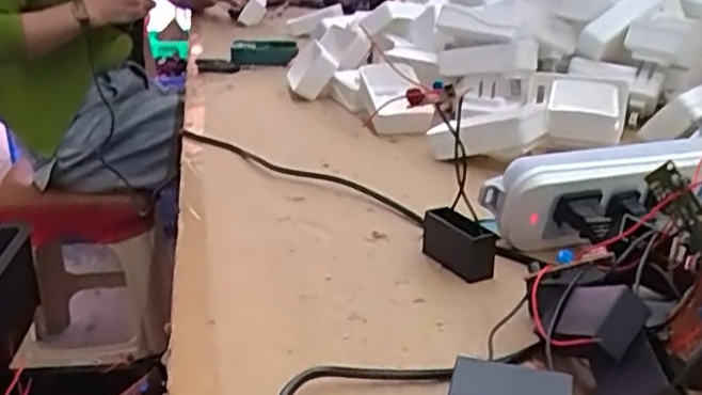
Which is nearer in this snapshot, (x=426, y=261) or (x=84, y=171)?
(x=426, y=261)

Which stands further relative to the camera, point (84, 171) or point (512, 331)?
point (84, 171)

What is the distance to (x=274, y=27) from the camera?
1.360 metres

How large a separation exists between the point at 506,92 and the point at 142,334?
1050 millimetres

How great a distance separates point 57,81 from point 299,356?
1.056 metres

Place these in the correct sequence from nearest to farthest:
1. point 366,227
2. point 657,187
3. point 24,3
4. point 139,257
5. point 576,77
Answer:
1. point 657,187
2. point 366,227
3. point 576,77
4. point 24,3
5. point 139,257

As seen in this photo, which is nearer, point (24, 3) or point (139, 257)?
point (24, 3)

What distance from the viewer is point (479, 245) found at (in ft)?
1.347

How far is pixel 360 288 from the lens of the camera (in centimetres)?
40.7

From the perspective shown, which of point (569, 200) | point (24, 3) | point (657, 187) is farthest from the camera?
point (24, 3)

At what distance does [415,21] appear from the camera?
0.887 m

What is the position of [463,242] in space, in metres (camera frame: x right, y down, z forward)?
(0.065, 0.026, 0.417)

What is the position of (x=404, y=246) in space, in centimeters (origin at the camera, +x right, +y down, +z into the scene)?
(3.4, 3.1, 45.9)

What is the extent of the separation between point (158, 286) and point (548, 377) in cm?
124.4

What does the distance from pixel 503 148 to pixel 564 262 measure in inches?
9.68

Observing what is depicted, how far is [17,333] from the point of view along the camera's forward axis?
2.334 ft

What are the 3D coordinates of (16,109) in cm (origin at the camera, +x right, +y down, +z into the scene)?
(-58.2, -15.3, 126.6)

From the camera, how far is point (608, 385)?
1.025 feet

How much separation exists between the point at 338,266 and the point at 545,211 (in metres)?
0.131

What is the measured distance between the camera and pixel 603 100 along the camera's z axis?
69.5 cm

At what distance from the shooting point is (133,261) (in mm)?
1515

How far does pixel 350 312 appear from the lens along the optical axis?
0.380m

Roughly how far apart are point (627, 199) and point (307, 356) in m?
0.230
